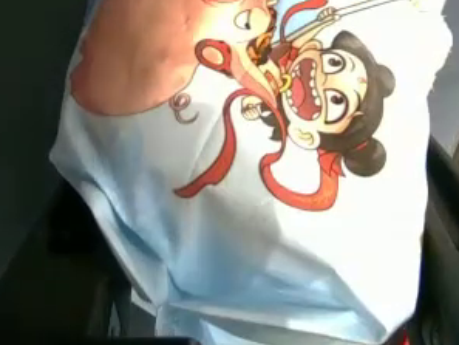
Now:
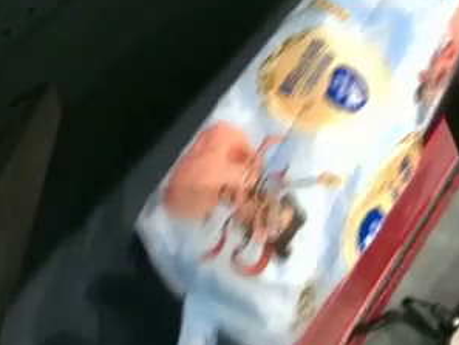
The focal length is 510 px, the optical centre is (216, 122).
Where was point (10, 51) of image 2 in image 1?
out of view
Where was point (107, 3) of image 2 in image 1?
out of view
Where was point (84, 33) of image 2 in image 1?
out of view
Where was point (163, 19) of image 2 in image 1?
out of view
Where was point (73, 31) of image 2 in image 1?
out of view
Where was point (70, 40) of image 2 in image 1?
out of view
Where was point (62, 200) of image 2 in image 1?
out of view
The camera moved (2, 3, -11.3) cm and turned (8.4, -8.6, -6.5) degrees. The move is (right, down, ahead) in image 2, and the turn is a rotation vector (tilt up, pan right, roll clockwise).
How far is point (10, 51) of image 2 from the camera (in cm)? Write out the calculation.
Same point in image 1: out of view, so can't triangulate
Depth by eye ≈ 40.2 cm
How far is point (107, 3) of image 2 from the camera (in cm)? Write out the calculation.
Same point in image 1: out of view, so can't triangulate
Depth by eye ≈ 41.9 cm
